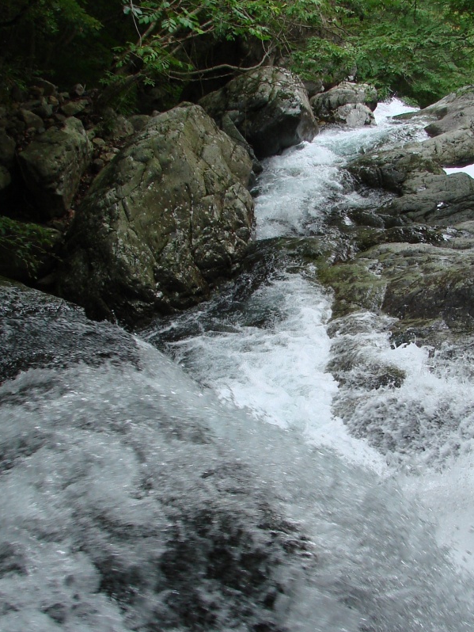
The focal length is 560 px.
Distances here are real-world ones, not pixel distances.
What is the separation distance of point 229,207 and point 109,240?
73.6 inches

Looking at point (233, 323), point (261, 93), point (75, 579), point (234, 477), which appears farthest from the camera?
point (261, 93)

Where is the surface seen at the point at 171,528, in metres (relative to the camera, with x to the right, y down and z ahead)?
(-0.34, 1.12, 2.96)

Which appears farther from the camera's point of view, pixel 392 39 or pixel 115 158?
pixel 392 39

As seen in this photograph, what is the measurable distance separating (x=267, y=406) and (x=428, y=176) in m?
6.88

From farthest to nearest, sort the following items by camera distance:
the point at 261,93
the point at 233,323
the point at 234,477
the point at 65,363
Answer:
1. the point at 261,93
2. the point at 233,323
3. the point at 65,363
4. the point at 234,477

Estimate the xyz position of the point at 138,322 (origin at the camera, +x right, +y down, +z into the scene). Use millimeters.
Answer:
(-1076, 81, 6393)

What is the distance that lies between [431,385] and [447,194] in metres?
5.72

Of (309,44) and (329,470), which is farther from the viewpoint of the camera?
(309,44)

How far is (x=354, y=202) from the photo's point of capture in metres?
9.60

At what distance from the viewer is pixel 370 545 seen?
10.2ft

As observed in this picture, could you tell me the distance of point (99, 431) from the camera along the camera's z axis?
372 cm

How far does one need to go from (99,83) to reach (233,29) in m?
2.22

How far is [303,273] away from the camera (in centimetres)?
698

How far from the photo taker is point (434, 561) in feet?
10.3

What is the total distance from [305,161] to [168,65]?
3.39 metres

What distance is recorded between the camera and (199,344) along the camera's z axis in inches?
231

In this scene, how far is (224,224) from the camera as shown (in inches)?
295

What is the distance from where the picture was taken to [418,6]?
13.0 meters

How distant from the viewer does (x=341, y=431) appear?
4.35m

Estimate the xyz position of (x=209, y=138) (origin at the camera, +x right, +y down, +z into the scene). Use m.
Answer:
(-0.36, -2.51, 8.08)

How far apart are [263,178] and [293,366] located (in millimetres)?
5925

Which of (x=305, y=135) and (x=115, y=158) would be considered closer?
(x=115, y=158)
